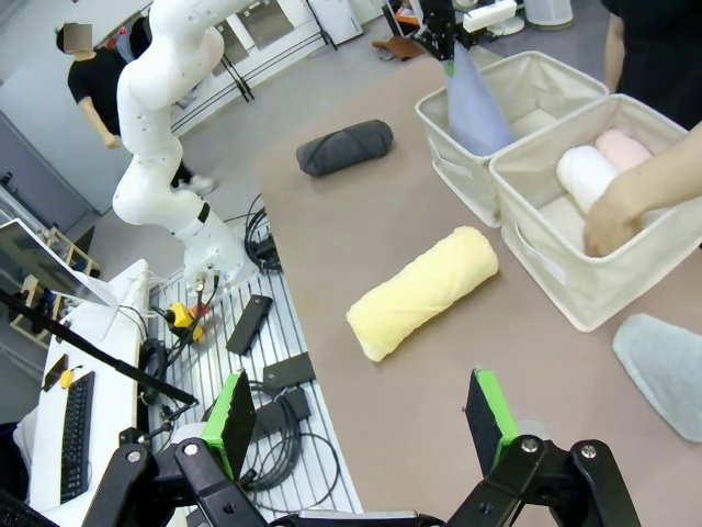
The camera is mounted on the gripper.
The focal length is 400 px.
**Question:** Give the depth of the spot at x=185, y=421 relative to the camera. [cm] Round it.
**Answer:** The camera is 83 centimeters from the spot at x=185, y=421.

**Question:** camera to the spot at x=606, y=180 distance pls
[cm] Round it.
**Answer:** Estimated at 46 centimeters.

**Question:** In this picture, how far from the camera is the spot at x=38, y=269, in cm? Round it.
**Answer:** The spot at x=38, y=269 sits about 91 centimeters away.

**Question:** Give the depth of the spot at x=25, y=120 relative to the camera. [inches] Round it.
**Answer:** It's roughly 116 inches from the lens.

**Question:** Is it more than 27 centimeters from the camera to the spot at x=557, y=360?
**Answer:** yes

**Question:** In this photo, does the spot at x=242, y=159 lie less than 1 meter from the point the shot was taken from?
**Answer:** no

